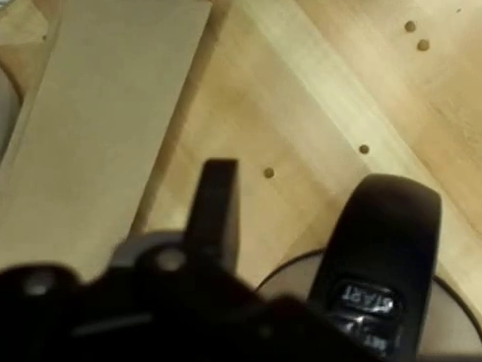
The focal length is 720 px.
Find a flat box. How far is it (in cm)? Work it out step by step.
Pixel: (98, 99)
Edge pixels: (18, 121), (152, 171)
Span in the image = √((152 - 18)² + (171 - 121)²) = 143 px
Physical span ≈ 8.5 cm
Depth = focal length · physical span / span in the image = 720 · 8.5 / 143 = 42.8 cm
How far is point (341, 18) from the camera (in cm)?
41.1
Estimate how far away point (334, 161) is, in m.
0.42
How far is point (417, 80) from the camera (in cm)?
40.5
